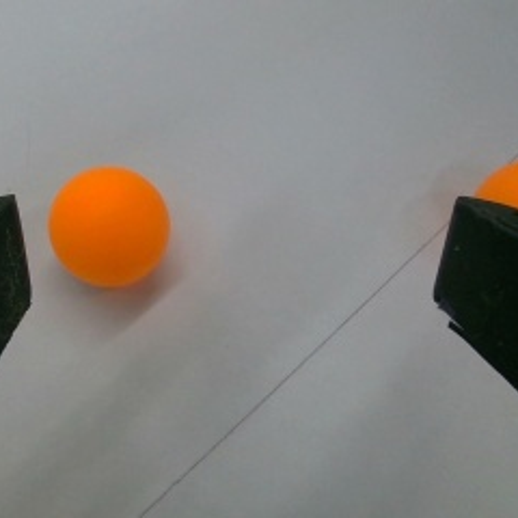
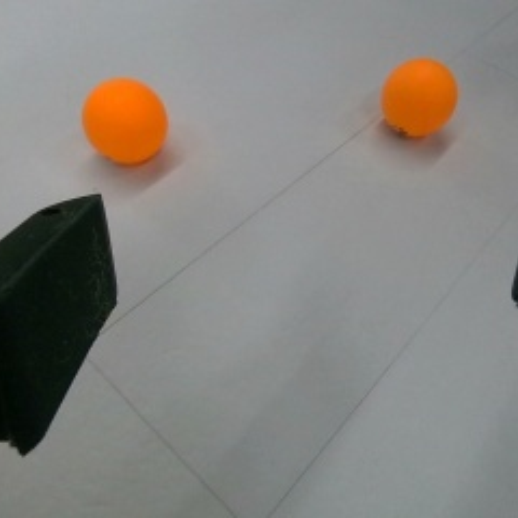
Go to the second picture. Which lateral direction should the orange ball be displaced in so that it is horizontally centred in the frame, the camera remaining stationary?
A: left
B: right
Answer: B
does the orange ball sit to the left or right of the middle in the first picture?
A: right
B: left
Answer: B
